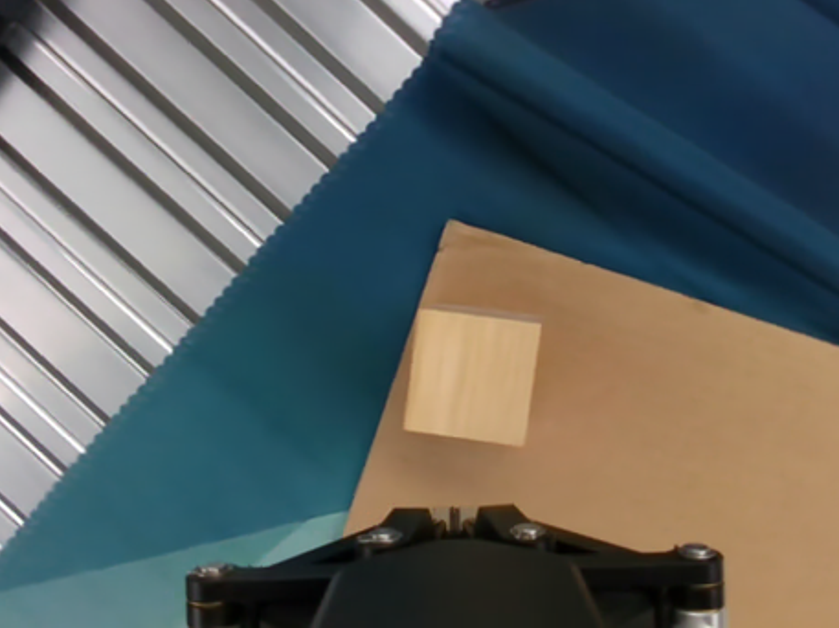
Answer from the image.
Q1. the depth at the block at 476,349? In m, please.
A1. 0.397 m

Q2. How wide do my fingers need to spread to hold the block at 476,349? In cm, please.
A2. 5.9 cm

